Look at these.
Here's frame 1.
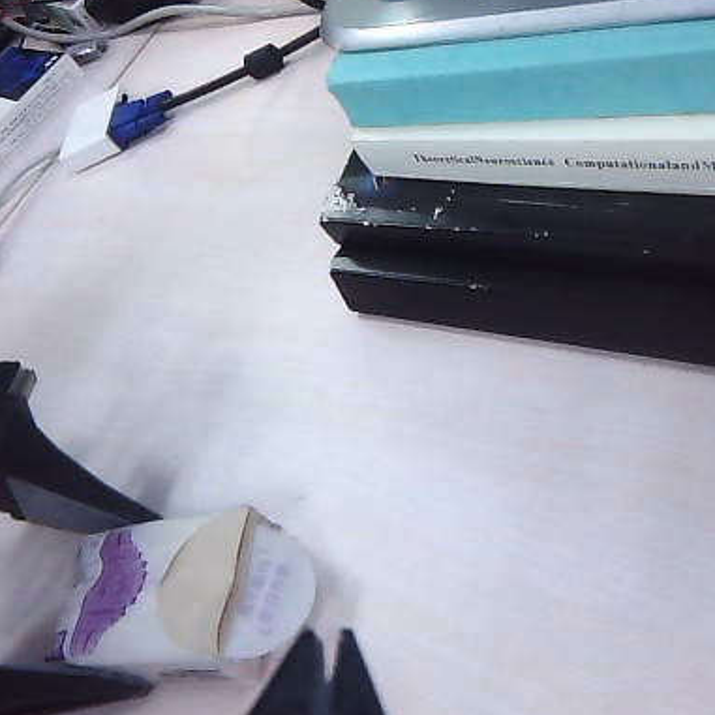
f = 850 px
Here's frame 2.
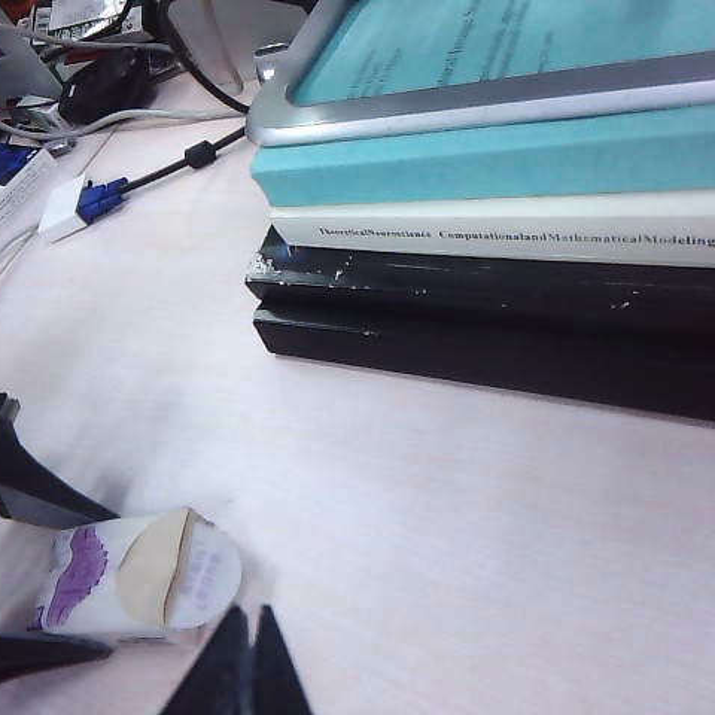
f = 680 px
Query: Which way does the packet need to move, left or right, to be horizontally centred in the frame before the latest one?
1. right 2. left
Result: 1
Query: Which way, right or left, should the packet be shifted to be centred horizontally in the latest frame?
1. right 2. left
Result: 1
